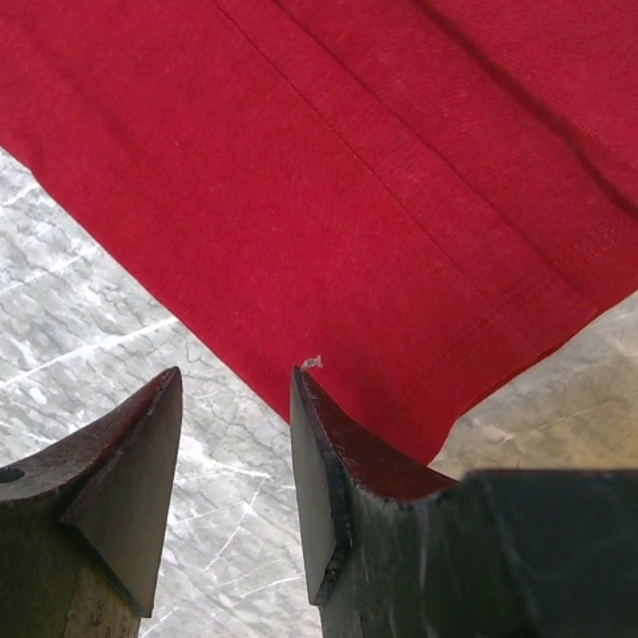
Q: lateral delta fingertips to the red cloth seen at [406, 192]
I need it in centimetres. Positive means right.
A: 6.1
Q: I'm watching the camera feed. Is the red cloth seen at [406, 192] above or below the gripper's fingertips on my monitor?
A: above
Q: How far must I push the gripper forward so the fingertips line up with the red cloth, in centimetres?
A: 7.7
